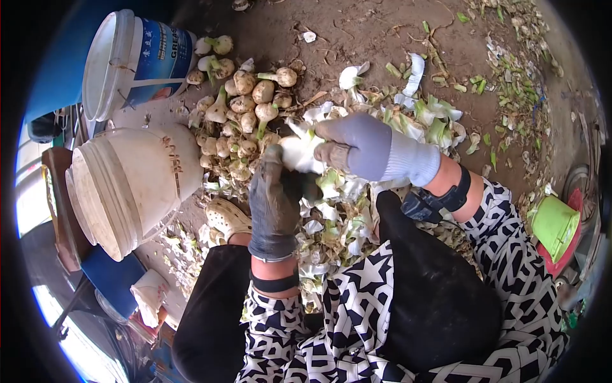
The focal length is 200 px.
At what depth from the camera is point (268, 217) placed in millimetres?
225

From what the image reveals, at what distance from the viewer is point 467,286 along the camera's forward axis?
0.375ft

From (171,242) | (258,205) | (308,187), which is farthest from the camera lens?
(171,242)

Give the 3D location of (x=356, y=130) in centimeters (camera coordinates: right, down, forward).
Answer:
(4.3, -6.0, 19.2)

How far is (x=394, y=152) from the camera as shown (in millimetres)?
184

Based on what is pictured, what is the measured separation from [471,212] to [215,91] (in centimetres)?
62.8

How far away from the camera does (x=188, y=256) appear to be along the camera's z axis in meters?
0.719

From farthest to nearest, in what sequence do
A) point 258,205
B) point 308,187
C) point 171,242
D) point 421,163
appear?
point 171,242, point 308,187, point 258,205, point 421,163

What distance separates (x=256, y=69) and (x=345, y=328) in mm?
537

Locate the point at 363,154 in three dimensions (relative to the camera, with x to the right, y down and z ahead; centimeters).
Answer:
(4.9, -3.4, 19.1)

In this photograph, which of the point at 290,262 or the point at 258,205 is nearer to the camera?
the point at 258,205

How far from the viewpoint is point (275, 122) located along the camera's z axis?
0.464m

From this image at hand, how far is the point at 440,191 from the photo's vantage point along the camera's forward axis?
203 mm

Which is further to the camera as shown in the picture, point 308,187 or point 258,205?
point 308,187

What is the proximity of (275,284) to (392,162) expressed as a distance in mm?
222

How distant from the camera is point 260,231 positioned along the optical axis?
237mm

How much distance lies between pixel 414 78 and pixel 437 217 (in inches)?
13.53

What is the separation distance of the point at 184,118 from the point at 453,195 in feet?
2.247

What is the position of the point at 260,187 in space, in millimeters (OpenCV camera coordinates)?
(-63, -2, 221)

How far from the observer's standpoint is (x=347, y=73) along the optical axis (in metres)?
0.400

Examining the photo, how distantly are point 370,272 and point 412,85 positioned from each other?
1.395ft

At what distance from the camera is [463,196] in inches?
7.64
